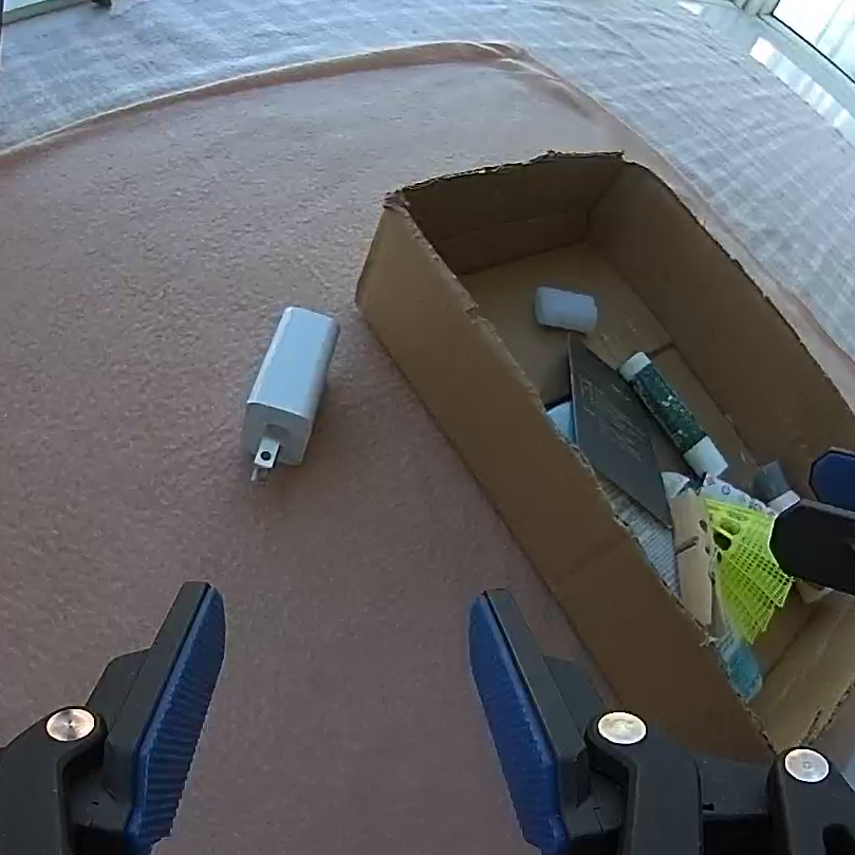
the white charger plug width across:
0.023 meters
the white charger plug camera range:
0.217 meters
